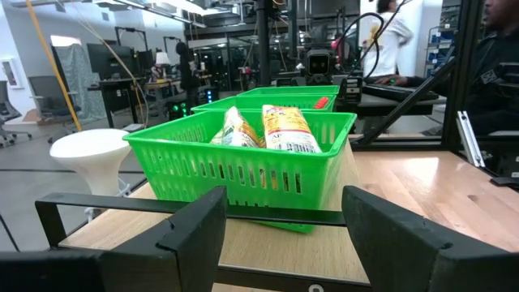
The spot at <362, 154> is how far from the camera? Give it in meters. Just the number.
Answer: 0.671
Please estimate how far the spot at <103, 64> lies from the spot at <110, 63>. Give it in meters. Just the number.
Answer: 0.099
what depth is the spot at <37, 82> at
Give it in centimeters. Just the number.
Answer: 360.5
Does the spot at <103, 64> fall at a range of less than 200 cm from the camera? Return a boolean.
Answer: False
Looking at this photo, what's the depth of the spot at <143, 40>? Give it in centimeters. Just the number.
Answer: 449.1
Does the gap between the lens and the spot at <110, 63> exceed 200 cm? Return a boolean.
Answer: True
